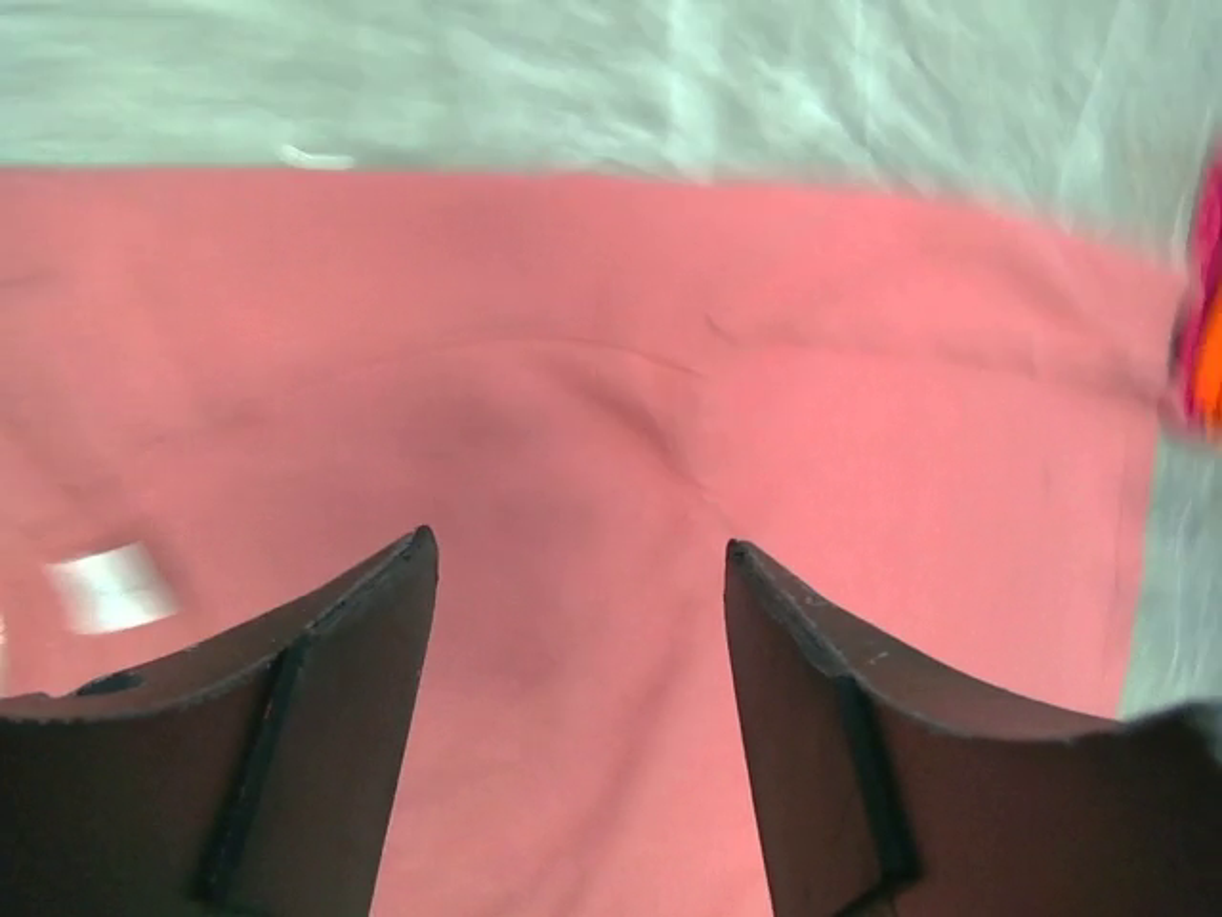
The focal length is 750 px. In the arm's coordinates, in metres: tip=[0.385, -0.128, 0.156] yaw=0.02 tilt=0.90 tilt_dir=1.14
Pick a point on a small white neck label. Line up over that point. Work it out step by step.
Small white neck label: at (111, 591)
Where the gripper would land: (408, 475)
Gap right in the image ~ -0.094 m
Gap up in the image ~ -0.033 m
Image right, in the arm's axes = (cos(yaw), sin(yaw)) = (cos(0.02), sin(0.02)) = (1.000, 0.020)
Image up, in the arm's axes = (-sin(yaw), cos(yaw)) = (-0.020, 1.000)
Move = gap right * image right + gap up * image up = -0.094 * (1.000, 0.020) + (-0.033) * (-0.020, 1.000) = (-0.093, -0.035) m
Target = tip + move = (0.385, -0.128) + (-0.093, -0.035) = (0.292, -0.163) m
Distance to move = sqrt((-0.093)**2 + (-0.035)**2) = 0.099 m
Lined up already (within 0.02 m)? 0.099 >= 0.02, so no
